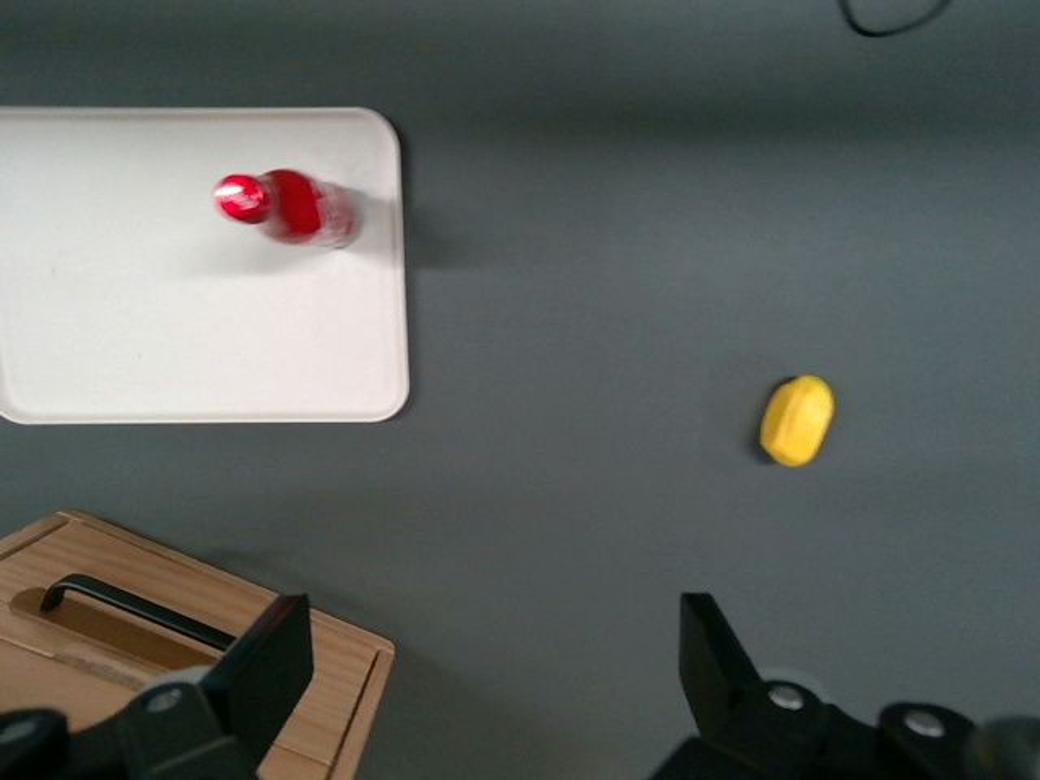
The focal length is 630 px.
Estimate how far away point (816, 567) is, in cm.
61.4
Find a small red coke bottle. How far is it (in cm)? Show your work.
Position in the image: (298, 210)
Edges: (282, 241), (288, 169)
Size in pixels = √((288 - 282)² + (241 - 169)²) = 72 px
Real size ≈ 4.6 cm
Depth = focal length · real size / size in pixels = 630 · 4.6 / 72 = 40.2 cm
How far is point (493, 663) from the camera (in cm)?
62.8
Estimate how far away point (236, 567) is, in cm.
60.1
